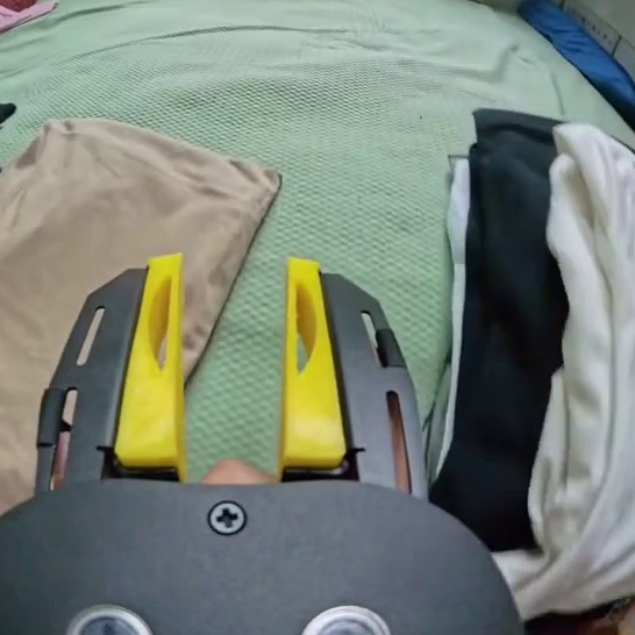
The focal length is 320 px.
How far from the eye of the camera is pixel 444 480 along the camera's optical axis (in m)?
0.153

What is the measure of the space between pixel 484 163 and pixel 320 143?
0.158m

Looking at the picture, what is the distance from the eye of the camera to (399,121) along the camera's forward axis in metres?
0.328

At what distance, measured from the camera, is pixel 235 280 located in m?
0.226

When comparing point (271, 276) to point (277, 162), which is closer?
point (271, 276)

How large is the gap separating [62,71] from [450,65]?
629mm

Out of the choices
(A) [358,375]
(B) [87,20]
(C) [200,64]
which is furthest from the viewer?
(B) [87,20]

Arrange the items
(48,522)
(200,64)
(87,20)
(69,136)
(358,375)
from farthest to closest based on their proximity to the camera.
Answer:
(87,20)
(200,64)
(69,136)
(358,375)
(48,522)

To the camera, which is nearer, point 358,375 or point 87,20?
point 358,375

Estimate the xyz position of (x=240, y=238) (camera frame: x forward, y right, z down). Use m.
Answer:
(0.235, -0.057, -0.059)

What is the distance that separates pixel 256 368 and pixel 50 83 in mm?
506

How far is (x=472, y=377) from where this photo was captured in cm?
18.2

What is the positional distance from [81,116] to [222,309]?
304 millimetres

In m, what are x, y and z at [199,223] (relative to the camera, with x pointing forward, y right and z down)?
(0.236, -0.092, -0.074)

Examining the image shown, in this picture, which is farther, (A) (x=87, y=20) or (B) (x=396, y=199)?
(A) (x=87, y=20)

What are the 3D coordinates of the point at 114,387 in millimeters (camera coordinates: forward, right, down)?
(65, -46, 18)

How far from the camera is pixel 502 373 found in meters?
0.169

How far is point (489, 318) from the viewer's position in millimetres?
193

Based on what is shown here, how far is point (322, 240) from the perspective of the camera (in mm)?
251

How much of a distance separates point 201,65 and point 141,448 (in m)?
0.460

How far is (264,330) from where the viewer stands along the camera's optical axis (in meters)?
0.216

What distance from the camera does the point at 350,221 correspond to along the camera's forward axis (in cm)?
26.0

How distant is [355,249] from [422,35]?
0.580 metres
